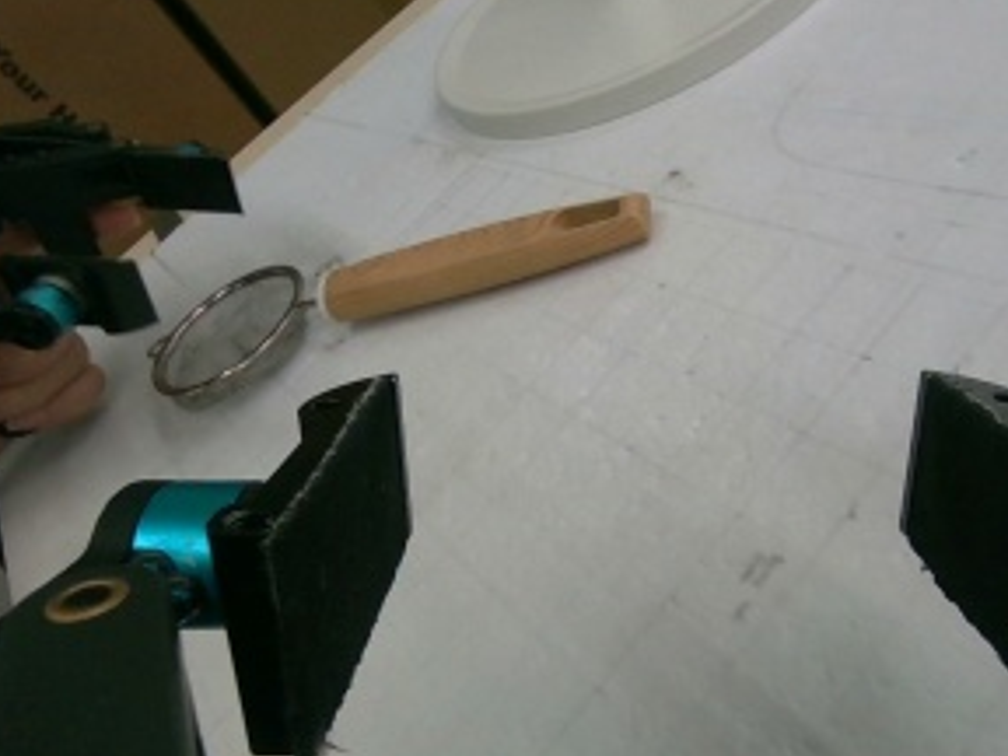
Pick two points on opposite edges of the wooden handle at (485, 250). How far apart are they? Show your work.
Actual span ≈ 2.0 cm
Edges: (479, 227), (495, 284)
Apparent span = √((495 − 479)² + (284 − 227)²) = 59 px
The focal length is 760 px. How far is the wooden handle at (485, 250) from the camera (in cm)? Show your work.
Distance from the camera = focal length × actual span / apparent span = 760 × 2.0 / 59 = 25.8 cm
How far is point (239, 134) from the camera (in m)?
1.66
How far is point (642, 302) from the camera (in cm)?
22.0
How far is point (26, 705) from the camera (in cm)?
5.1
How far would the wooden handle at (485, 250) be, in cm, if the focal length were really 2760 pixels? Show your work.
Distance from the camera = focal length × actual span / apparent span = 2760 × 2.0 / 59 = 93.6 cm
